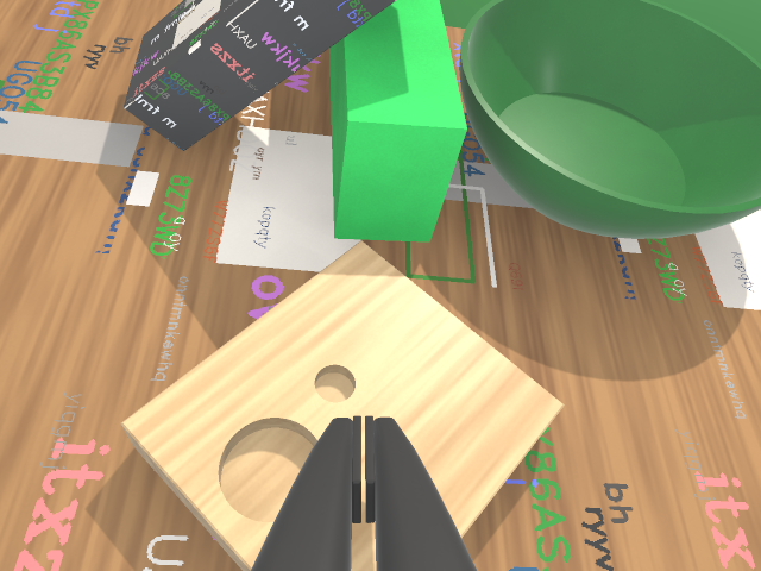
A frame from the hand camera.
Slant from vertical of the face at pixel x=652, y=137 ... 89°
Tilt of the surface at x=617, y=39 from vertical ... 28°
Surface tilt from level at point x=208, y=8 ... 43°
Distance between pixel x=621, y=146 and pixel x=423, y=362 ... 6 inches
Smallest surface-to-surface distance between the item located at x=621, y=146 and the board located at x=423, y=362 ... 2 inches
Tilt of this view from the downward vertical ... 36°
